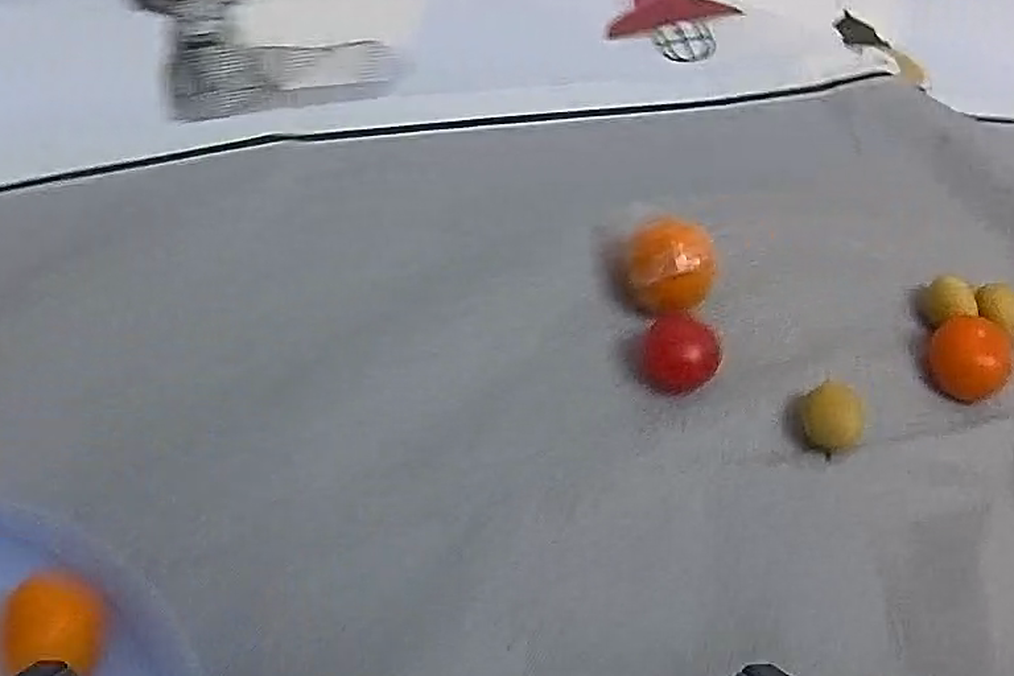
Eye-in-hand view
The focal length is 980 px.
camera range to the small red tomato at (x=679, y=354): 0.362 m
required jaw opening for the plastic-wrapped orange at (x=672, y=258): 0.037 m
